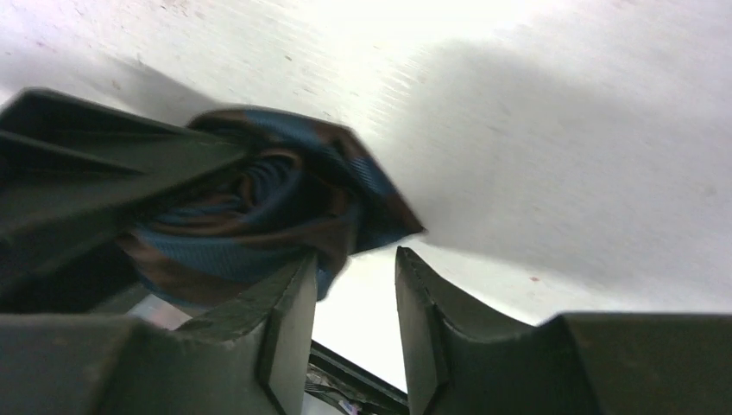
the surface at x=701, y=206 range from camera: 95 millimeters
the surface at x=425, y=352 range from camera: 81 millimeters
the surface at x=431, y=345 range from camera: 74 millimeters
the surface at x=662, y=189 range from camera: 97 millimeters
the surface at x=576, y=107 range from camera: 92 millimeters
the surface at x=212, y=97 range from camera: 150 millimeters
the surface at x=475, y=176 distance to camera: 121 millimeters
